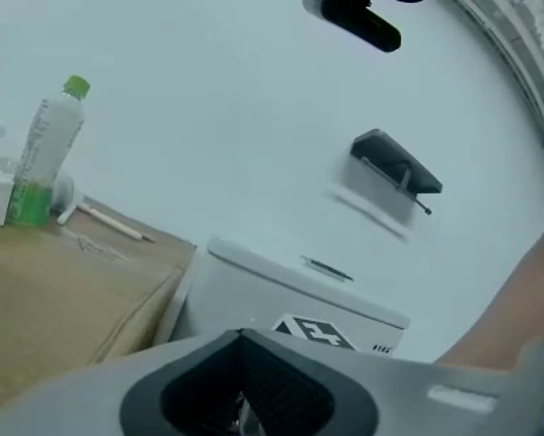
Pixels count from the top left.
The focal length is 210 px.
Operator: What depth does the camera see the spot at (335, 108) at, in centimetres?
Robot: 56.3 centimetres
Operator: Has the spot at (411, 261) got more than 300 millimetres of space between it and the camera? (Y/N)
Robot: Y
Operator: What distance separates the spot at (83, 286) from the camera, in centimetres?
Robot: 12.2 centimetres
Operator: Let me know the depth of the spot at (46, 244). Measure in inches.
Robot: 5.7 inches
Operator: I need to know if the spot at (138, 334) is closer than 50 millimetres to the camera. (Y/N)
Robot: N
